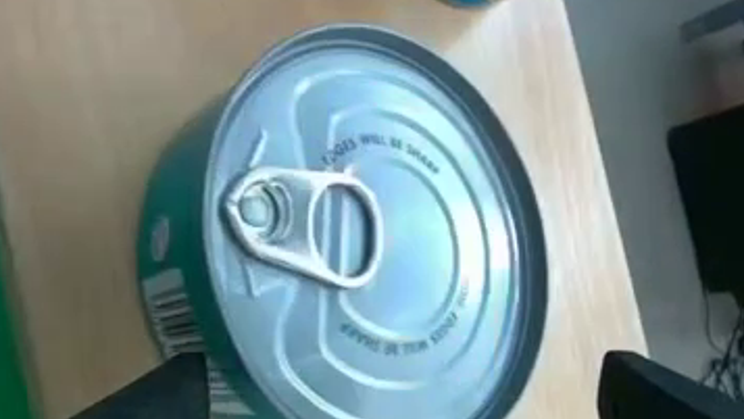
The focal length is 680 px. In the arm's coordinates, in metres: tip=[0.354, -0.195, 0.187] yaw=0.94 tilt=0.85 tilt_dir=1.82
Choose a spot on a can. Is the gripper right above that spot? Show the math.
Can: at (344, 242)
Going straight down, the gripper lands at: (368, 393)
Offset right in the image ≈ -0.006 m
Offset up in the image ≈ 0.027 m
Image right, in the arm's axes = (cos(yaw), sin(yaw)) = (cos(0.94), sin(0.94)) = (0.590, 0.808)
Image up, in the arm's axes = (-sin(yaw), cos(yaw)) = (-0.808, 0.590)
Move = offset right · image right + offset up · image up = -0.006 · (0.590, 0.808) + 0.027 · (-0.808, 0.590) = (-0.025, 0.011) m
New position = tip + move = (0.354, -0.195) + (-0.025, 0.011) = (0.329, -0.184) m
Distance to move = √((-0.025)² + 0.011²) = 0.027 m
Lined up (within 0.02 m)? 0.027 ≥ 0.02, so no
